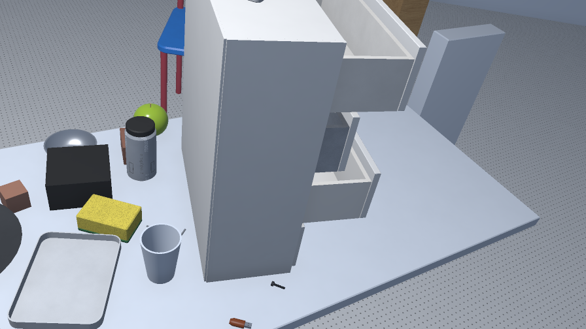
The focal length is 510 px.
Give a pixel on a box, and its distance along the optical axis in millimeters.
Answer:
[77, 175], 1011 millimeters

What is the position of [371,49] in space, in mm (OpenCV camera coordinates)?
(132, -195, 865)

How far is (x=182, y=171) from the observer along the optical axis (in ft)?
3.844

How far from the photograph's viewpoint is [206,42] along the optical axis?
2.537 ft

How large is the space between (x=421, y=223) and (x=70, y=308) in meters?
0.741

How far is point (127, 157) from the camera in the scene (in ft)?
3.571

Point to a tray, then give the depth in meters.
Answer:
(66,282), 0.896 meters

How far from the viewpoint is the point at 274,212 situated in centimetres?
87.1

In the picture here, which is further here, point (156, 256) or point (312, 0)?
point (156, 256)

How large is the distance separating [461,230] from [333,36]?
660 mm

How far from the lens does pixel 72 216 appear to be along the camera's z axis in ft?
3.337

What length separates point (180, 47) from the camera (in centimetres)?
206.7

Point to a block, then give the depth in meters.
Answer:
(15,196), 0.980 meters

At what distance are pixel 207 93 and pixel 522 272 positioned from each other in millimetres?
1722

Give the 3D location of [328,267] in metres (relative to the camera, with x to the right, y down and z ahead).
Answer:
(0.071, 0.206, 1.022)

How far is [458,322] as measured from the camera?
1806 mm

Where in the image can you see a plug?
(240, 323)

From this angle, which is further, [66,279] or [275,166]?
[66,279]

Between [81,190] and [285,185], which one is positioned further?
[81,190]

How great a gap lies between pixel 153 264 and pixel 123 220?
14.0cm

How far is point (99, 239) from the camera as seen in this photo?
0.978 meters
